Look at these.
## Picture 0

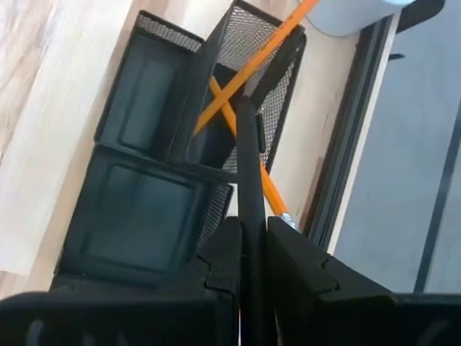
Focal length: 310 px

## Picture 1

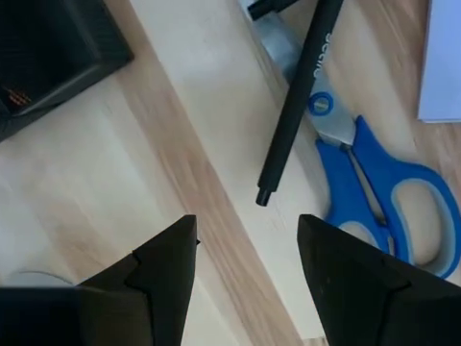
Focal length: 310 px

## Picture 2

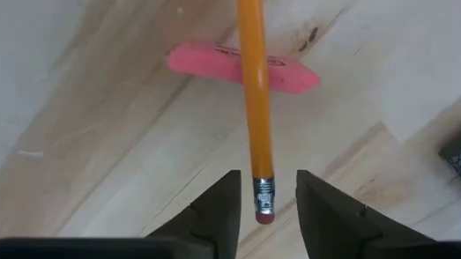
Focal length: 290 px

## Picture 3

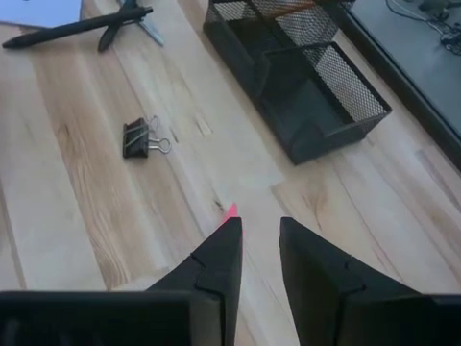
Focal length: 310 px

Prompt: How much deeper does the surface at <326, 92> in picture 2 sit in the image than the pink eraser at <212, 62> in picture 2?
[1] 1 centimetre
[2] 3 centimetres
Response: [2] 3 centimetres

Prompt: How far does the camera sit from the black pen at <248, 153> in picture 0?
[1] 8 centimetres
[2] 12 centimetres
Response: [2] 12 centimetres

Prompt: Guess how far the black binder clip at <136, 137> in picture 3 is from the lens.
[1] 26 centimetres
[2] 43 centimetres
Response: [1] 26 centimetres

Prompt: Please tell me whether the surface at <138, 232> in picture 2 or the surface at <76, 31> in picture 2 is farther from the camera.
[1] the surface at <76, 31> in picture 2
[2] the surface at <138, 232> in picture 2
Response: [2] the surface at <138, 232> in picture 2

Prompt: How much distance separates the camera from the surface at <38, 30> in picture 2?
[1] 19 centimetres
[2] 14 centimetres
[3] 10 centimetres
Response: [3] 10 centimetres

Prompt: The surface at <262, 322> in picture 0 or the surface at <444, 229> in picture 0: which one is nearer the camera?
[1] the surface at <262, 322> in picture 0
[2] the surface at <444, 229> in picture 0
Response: [1] the surface at <262, 322> in picture 0

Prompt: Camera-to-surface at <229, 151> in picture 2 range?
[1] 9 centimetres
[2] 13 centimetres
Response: [2] 13 centimetres

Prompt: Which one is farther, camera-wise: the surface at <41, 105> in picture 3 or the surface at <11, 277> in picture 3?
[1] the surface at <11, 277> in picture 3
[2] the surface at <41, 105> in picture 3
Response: [2] the surface at <41, 105> in picture 3

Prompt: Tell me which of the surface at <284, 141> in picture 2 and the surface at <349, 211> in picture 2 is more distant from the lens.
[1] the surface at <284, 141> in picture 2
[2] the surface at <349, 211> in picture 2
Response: [1] the surface at <284, 141> in picture 2

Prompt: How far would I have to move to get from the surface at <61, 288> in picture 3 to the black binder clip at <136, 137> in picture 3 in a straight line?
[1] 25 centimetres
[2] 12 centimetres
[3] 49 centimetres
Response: [2] 12 centimetres

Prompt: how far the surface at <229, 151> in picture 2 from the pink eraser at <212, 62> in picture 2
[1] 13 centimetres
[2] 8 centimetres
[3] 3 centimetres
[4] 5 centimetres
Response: [4] 5 centimetres

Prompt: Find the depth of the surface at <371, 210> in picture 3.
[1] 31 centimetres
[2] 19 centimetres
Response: [1] 31 centimetres

